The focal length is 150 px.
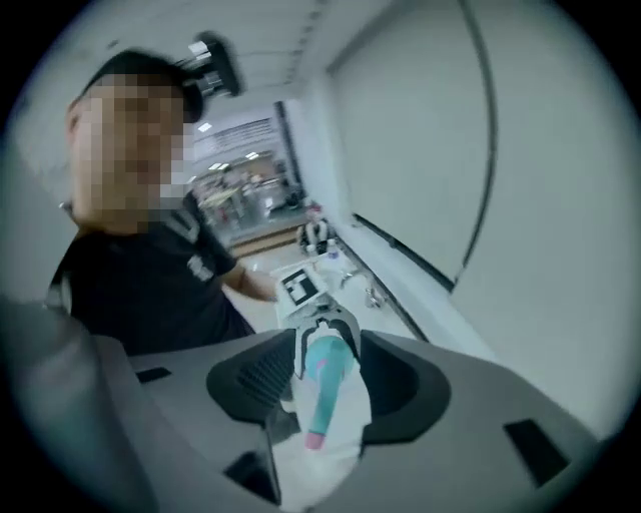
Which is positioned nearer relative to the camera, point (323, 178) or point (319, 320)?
point (319, 320)

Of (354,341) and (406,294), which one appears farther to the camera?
(406,294)

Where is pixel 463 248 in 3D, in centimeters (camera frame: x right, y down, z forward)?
(97.8, -4.6, 84.0)

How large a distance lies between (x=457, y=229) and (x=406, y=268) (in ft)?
2.022

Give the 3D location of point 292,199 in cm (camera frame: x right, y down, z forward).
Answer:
(-73.8, -133.1, 345.7)

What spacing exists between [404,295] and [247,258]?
2507 millimetres

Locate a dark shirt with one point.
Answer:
(140,292)

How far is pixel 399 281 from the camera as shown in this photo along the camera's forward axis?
128.5 cm

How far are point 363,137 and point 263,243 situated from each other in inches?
91.05

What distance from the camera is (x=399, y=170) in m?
1.148

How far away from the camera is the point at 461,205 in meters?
0.756

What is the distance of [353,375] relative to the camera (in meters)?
0.473

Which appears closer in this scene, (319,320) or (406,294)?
(319,320)

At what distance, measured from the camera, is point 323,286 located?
10.37 inches

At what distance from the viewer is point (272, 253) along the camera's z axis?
2567 millimetres

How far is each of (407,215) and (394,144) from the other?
646 millimetres

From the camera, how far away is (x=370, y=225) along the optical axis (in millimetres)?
1972

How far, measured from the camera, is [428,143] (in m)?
0.778
